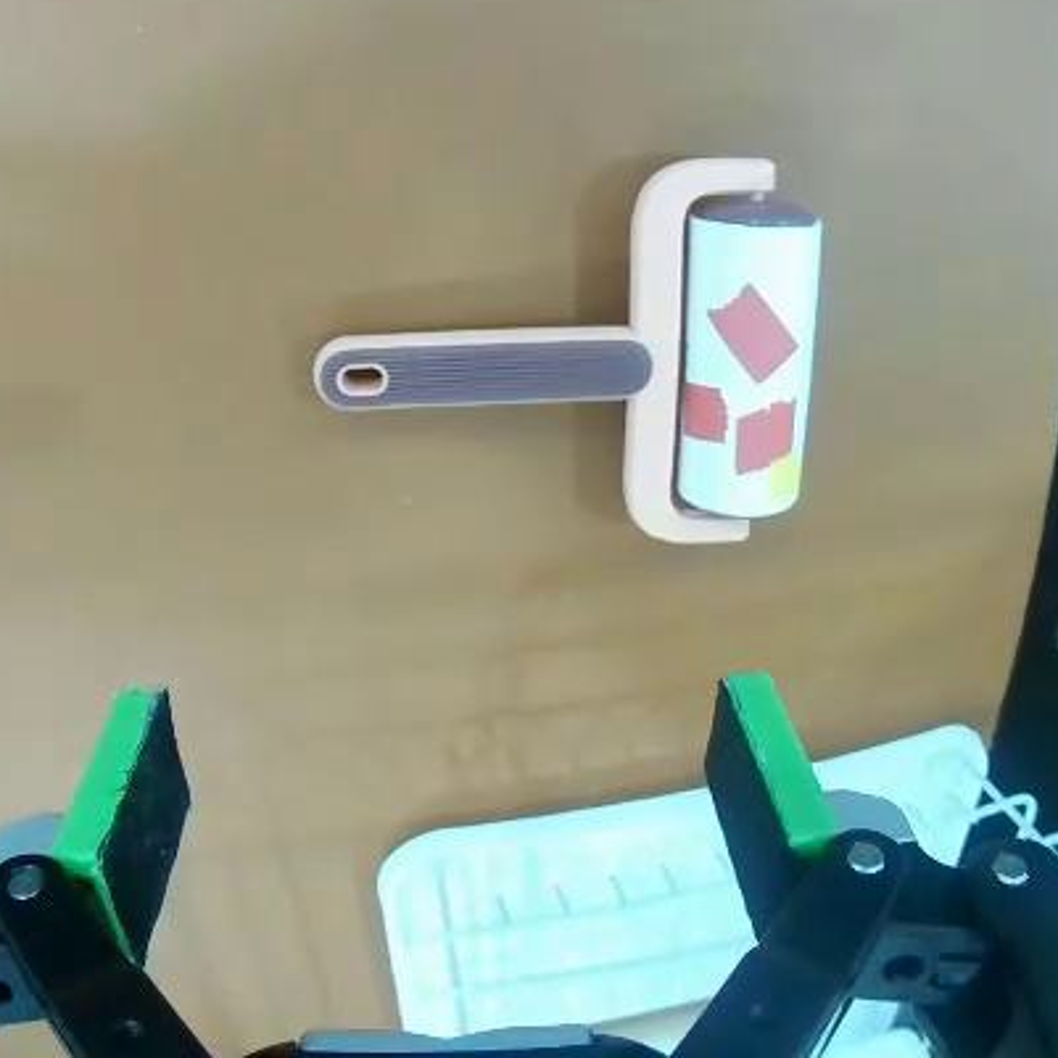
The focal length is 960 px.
d(the roll near [753, 246], the lint roller near [711, 360]) = 4.1 centimetres
length (the roll near [753, 246]) = 11.0 centimetres
